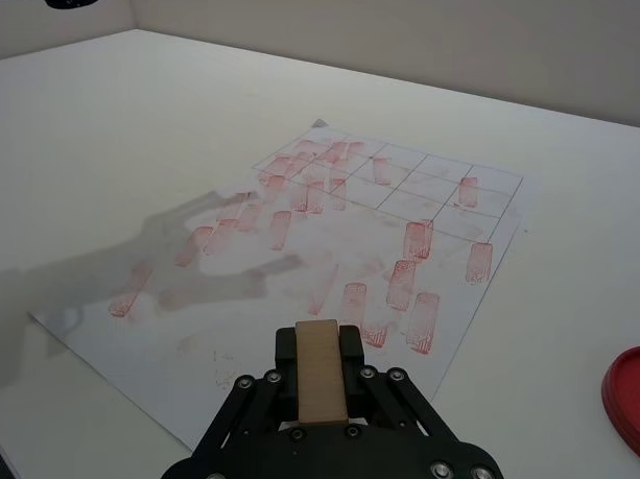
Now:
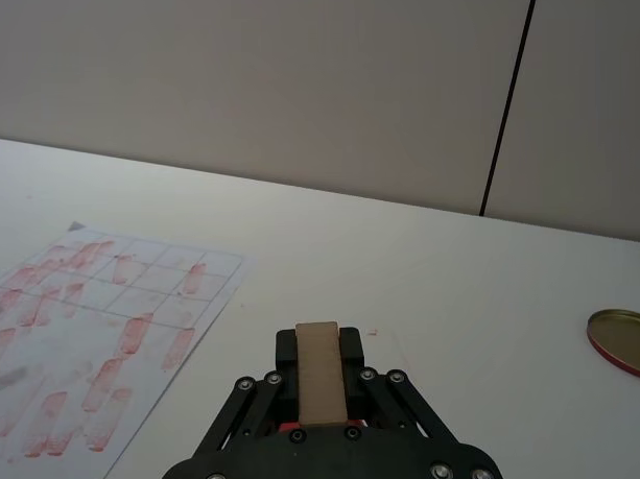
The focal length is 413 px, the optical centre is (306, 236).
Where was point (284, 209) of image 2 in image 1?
[557, 130]
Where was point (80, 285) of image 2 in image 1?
[342, 180]
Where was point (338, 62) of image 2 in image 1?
out of view
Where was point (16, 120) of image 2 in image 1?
[240, 21]
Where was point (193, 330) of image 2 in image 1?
[490, 245]
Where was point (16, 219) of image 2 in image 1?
[257, 112]
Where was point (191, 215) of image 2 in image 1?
[442, 126]
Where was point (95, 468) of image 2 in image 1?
[426, 371]
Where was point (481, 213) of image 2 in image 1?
out of view
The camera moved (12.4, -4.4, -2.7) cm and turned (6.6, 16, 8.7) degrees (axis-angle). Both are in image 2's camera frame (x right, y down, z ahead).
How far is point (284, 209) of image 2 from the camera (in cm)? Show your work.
In image 1: (557, 130)
Lens distortion: small
With the camera's turn undone = (557, 130) rotated by (-6.6, -16, -8.7) degrees = (403, 165)
Shift in x = 403 - 284 = 119 px
Pixels from centre = 403 - 306 = 97 px
Depth = (focal length * move right - pixels from centre * move ahead) / shift = (413 * 12.4 - 97 * (-2.7)) / 119 = (5121.2 - (-261.9)) / 119 = 5383.1 / 119 = 45.2 cm
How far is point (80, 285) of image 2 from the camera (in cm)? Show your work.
In image 1: (342, 180)
Lens distortion: small
With the camera's turn undone = (342, 180) rotated by (-6.6, -16, -8.7) degrees = (221, 232)
Shift in x = 221 - 80 = 141 px
Pixels from centre = 221 - 306 = -85 px
Depth = (focal length * move right - pixels from centre * move ahead) / shift = (413 * 12.4 - (-85) * (-2.7)) / 141 = (5121.2 - 229.5) / 141 = 4891.7 / 141 = 34.7 cm
